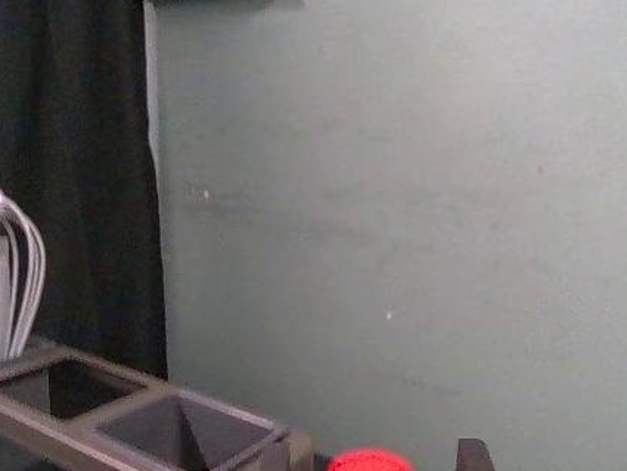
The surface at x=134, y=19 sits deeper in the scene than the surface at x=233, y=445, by 64.5 centimetres.
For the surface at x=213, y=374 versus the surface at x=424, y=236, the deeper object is the surface at x=213, y=374.
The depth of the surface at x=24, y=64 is 81.6 centimetres.
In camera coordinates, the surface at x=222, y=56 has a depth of 84.9 centimetres.
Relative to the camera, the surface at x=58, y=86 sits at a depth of 84.6 centimetres.
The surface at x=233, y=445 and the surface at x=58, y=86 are 75.5 centimetres apart.
